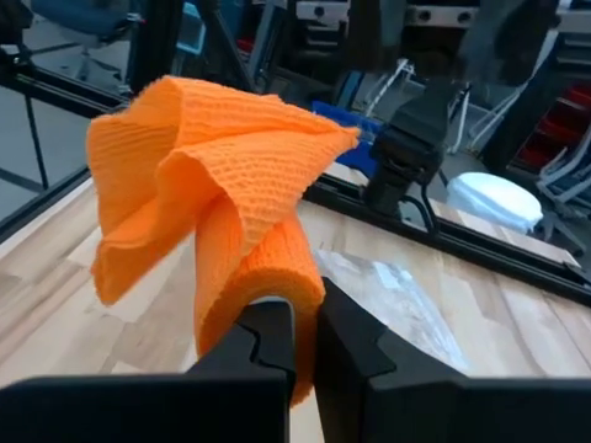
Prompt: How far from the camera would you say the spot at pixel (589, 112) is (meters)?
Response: 3.48 m.

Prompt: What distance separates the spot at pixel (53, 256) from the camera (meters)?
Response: 0.33 m.

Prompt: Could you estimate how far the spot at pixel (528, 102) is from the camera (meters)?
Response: 3.74 m.

